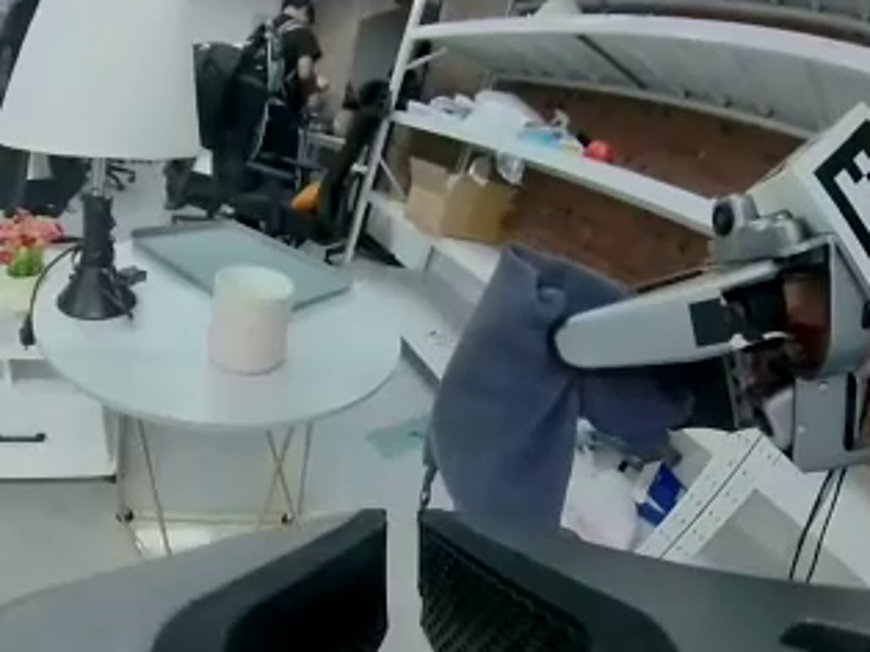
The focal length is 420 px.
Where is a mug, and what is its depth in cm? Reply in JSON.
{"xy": [249, 316], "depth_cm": 39.7}
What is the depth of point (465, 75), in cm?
227.1
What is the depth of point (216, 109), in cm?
176.3
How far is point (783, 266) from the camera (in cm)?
13.4
